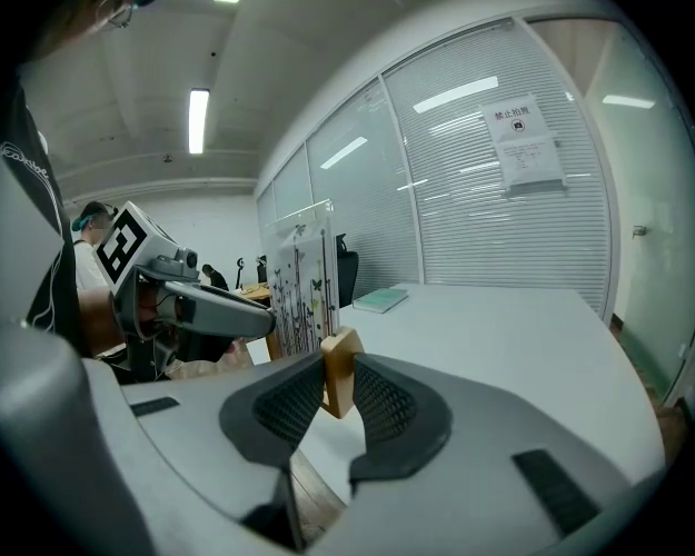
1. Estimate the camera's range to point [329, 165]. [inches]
About 58.6 inches.
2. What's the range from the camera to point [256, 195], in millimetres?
Approximately 3189 millimetres.
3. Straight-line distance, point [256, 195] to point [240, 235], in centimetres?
Somewhere around 96.0 centimetres.
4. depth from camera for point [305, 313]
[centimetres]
12.8 centimetres or so.
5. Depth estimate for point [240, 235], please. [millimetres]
Looks like 3280 millimetres.
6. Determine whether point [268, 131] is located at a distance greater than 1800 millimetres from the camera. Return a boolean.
true
